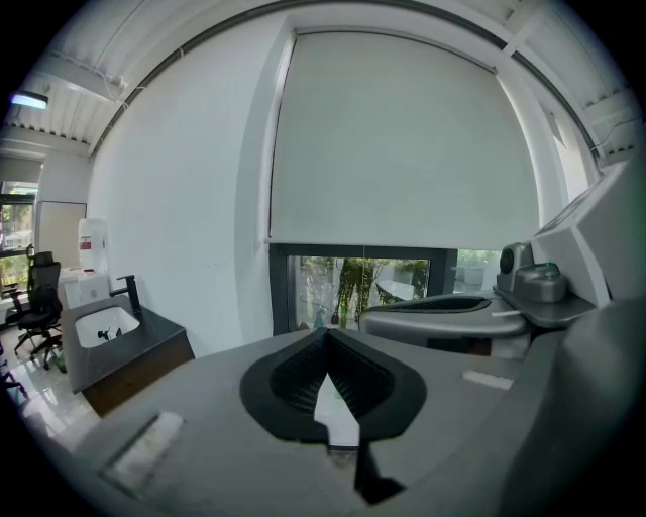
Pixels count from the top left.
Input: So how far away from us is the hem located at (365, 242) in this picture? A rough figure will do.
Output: 53 centimeters.
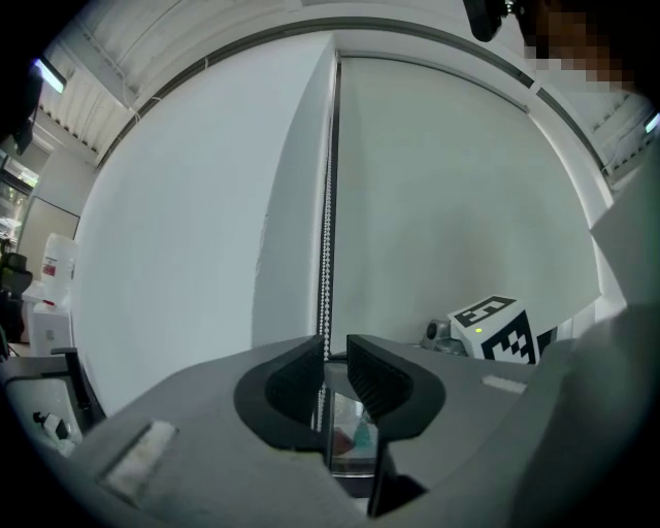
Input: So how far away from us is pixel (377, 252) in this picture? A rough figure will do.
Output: 27 centimeters.
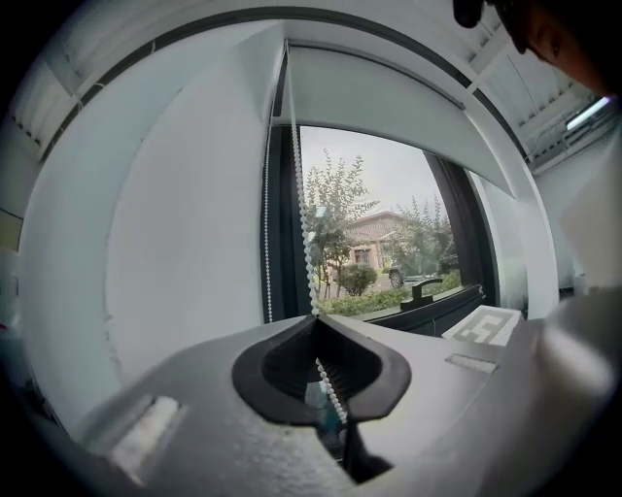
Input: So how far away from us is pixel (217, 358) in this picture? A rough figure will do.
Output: 5 centimeters.
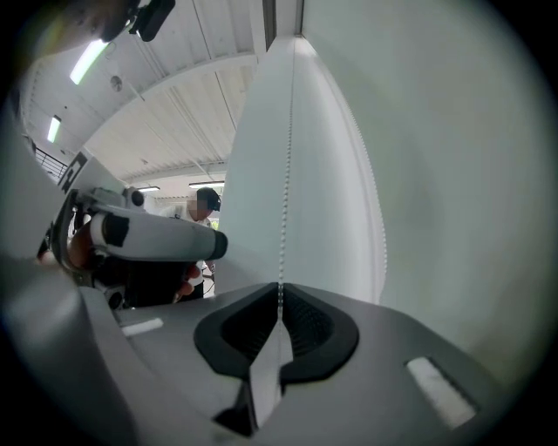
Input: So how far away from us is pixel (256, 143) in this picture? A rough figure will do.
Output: 18 centimeters.
